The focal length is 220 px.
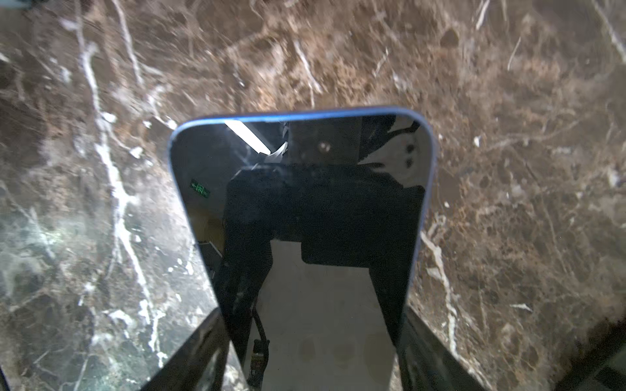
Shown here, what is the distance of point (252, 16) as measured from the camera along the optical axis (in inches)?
7.61

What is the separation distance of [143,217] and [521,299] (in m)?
0.333

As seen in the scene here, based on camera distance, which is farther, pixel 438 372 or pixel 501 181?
pixel 501 181

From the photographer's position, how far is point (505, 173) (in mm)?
187

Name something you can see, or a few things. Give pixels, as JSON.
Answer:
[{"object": "phone", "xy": [305, 209]}]

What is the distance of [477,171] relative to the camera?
18.8 cm

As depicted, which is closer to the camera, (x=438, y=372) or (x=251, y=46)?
(x=438, y=372)

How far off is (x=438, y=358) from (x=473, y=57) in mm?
224

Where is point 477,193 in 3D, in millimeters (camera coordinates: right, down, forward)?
(140, 0, 187)

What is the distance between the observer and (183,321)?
191 mm

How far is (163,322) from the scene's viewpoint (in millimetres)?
192

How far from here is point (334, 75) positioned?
19.1cm

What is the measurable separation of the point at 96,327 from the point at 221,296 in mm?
202

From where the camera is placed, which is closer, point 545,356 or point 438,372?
point 438,372

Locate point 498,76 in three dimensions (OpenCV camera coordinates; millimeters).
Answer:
(159, -95, 188)

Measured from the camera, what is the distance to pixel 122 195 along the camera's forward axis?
0.194 m

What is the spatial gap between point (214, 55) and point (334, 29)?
0.353 ft

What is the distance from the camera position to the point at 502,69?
188 mm
